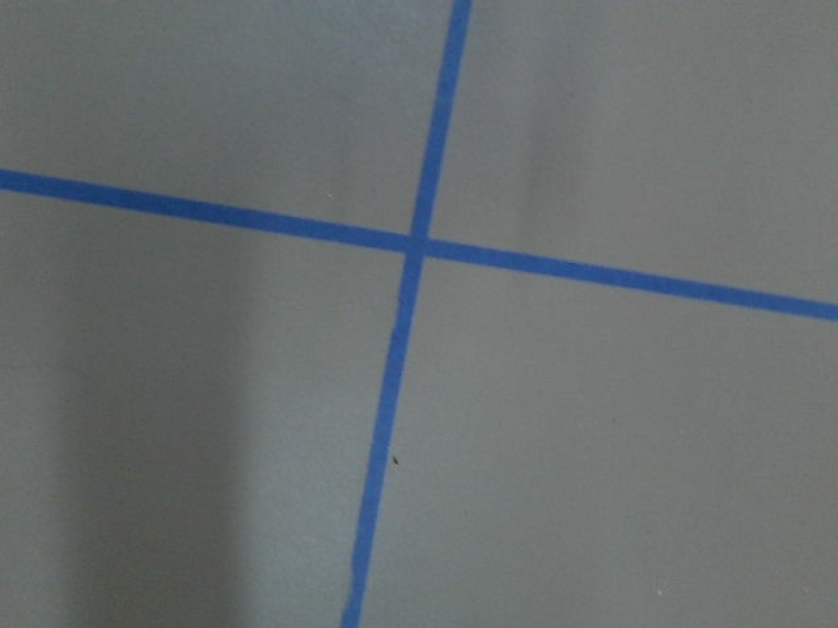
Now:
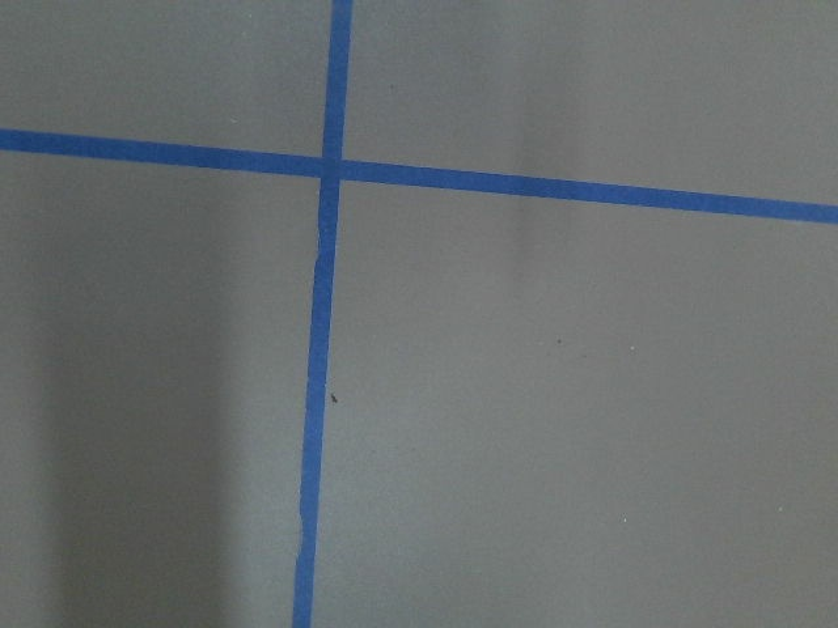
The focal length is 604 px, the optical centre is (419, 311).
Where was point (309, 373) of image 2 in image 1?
[375, 435]
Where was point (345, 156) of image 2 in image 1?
[430, 235]
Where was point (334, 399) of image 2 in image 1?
[395, 462]
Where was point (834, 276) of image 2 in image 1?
out of view
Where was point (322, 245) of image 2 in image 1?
[400, 316]
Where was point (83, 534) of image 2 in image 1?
[143, 570]
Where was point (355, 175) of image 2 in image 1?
[438, 253]
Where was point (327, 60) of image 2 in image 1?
[424, 146]
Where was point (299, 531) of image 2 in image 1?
[348, 585]
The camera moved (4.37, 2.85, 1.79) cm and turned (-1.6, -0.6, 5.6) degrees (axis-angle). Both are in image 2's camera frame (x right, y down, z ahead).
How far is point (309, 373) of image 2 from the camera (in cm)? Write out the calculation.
In image 1: (375, 435)
Lens distortion: small
With the camera's turn undone = (375, 435) rotated by (1.6, 0.6, -5.6) degrees = (393, 421)
Parallax in x = 393 - 309 = 84 px
Pixels from centre = 393 - 419 = -26 px
Depth = (focal length * move right - pixels from centre * move ahead) / parallax = (604 * 4.37 - (-26) * 1.79) / 84 = (2639.48 - (-46.54)) / 84 = 2686.02 / 84 = 32.0 cm
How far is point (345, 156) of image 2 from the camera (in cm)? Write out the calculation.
In image 1: (430, 235)
Lens distortion: small
With the camera's turn undone = (430, 235) rotated by (1.6, 0.6, -5.6) degrees = (428, 217)
Parallax in x = 428 - 345 = 83 px
Pixels from centre = 428 - 419 = 9 px
Depth = (focal length * move right - pixels from centre * move ahead) / parallax = (604 * 4.37 - 9 * 1.79) / 83 = (2639.48 - 16.11) / 83 = 2623.37 / 83 = 31.6 cm
